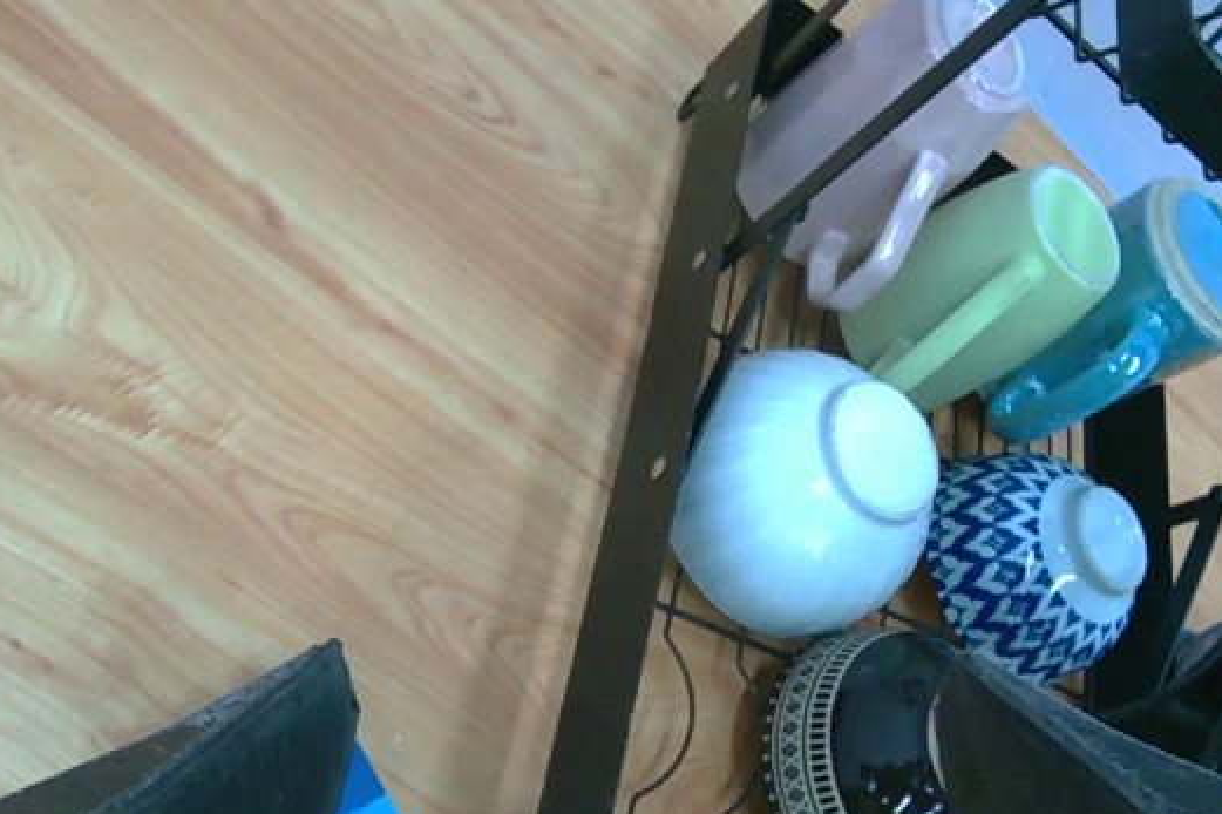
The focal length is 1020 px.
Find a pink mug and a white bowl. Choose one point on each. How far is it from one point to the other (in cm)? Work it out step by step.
Pink mug: at (866, 214), depth ≈ 42.5 cm
White bowl: at (805, 498), depth ≈ 36.0 cm
Offset across the image ≈ 12.8 cm
Depth offset = 42.5 − 36.0 = 6.5 cm
Straight-line distance = √(offset across the image² + depth offset²) = √(12.8² + 6.5²) = 14.4 cm
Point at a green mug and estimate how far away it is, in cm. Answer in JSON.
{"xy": [1012, 261], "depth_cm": 40.3}
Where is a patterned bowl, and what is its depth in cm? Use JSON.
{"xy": [845, 756], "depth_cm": 36.1}
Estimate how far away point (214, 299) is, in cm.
34.6
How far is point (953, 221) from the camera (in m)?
0.425
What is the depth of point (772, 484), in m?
0.362
